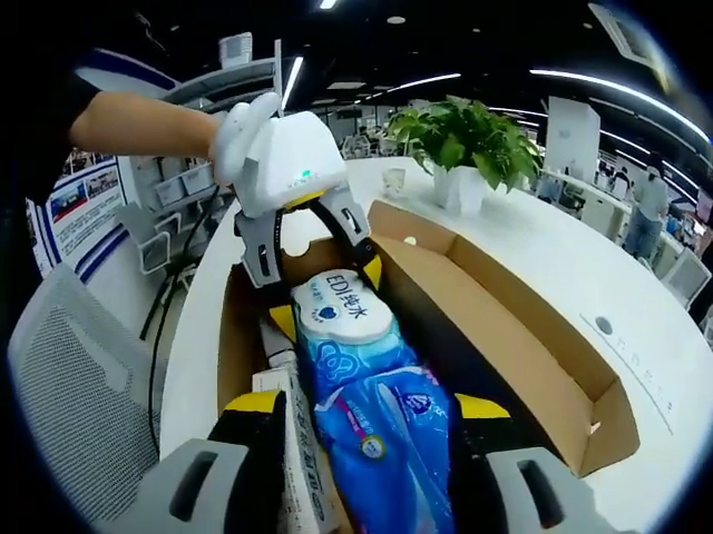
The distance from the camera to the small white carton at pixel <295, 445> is 11 cm.
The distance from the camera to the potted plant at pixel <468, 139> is 41 cm.
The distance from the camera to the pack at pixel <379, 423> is 13 cm.
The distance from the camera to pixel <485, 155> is 40 cm.
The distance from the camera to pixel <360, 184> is 82 cm.
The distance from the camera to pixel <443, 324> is 15 cm.
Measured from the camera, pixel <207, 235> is 200 cm away.
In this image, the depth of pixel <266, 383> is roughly 14 cm.
